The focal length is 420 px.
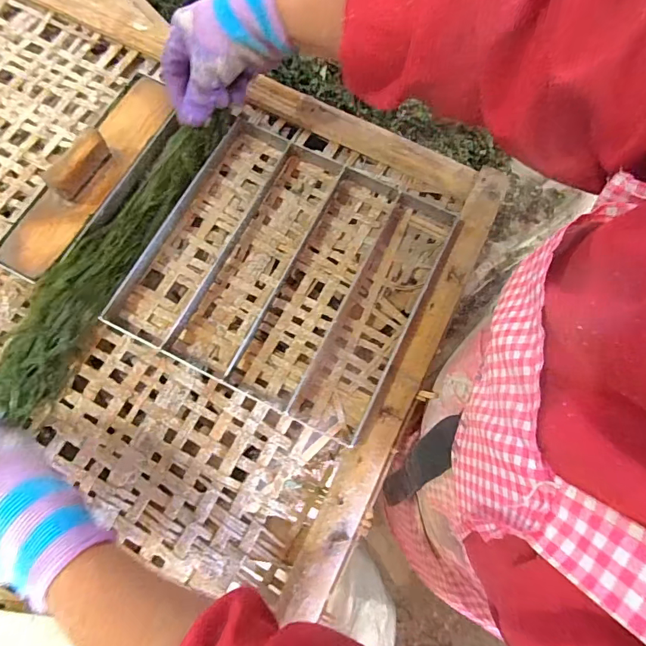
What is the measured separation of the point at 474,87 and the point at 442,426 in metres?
0.25

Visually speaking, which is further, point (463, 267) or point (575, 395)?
point (463, 267)

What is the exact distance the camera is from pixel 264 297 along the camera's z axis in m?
0.39

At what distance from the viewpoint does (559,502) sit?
0.560 ft

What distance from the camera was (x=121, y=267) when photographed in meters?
0.38

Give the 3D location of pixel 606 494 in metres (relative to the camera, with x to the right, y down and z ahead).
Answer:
(0.103, 0.062, 0.152)

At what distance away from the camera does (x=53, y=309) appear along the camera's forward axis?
353 mm

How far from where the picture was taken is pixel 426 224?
0.42 meters

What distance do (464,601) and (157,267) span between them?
16.67 inches

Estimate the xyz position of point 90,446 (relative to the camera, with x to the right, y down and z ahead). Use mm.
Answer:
(-197, 104, 354)

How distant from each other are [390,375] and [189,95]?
303mm

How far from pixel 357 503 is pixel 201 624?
0.16 m

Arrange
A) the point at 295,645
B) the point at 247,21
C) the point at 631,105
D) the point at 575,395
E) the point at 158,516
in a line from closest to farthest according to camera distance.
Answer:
the point at 575,395
the point at 631,105
the point at 295,645
the point at 247,21
the point at 158,516

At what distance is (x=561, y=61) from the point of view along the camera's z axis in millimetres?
234

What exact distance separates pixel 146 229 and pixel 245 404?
0.19m

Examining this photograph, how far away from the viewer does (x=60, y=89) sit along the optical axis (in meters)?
0.45

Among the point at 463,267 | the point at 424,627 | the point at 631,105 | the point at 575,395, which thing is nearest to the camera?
the point at 575,395

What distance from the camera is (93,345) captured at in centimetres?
37.5

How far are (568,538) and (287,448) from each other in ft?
0.78

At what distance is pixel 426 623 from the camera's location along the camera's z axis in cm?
114.9

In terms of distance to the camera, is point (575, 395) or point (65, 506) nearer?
point (575, 395)

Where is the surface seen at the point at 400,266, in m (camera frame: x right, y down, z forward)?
(0.075, -0.055, 0.408)

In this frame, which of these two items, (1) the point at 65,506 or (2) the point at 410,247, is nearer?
(1) the point at 65,506
